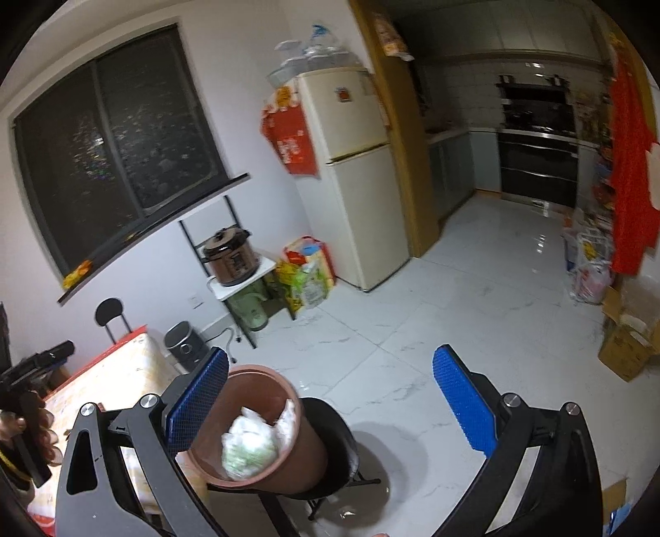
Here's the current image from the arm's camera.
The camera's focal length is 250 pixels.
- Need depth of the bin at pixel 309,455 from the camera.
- Approx. 39.8 cm
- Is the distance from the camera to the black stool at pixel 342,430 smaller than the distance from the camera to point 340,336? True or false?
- True
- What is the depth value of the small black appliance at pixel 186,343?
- Approx. 133.8 cm
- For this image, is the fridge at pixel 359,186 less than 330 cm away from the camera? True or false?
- True
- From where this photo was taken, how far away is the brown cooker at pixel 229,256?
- Approx. 124.5 cm
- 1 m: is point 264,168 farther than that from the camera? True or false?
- True
